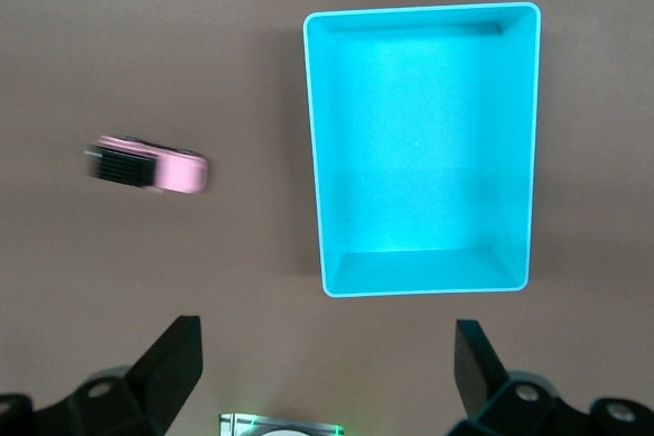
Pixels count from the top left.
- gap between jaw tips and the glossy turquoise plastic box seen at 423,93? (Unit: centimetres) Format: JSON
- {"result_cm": 43.1}
